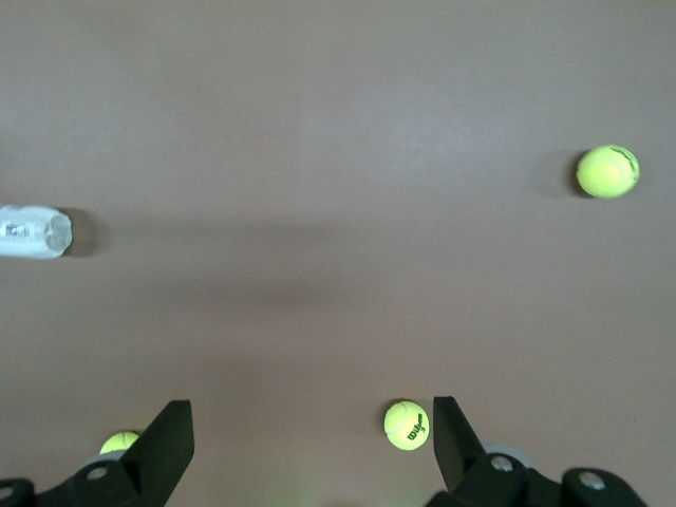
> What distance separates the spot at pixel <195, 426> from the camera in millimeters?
678
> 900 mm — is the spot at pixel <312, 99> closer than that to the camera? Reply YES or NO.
YES
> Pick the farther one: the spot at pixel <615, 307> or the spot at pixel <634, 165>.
spot at pixel <615, 307>
